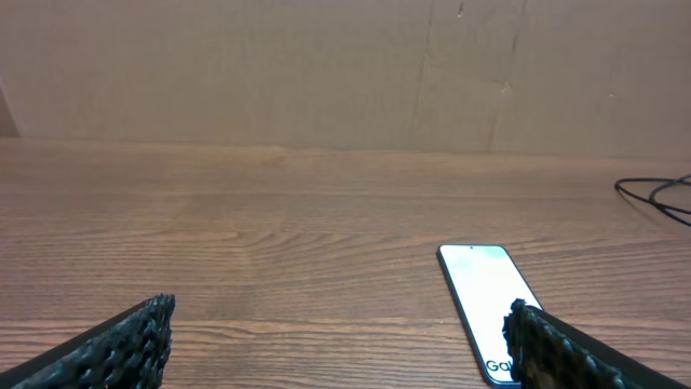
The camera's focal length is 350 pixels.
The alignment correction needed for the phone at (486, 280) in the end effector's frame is 13.6 cm right and 15.0 cm down.
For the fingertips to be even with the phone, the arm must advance 19.7 cm.
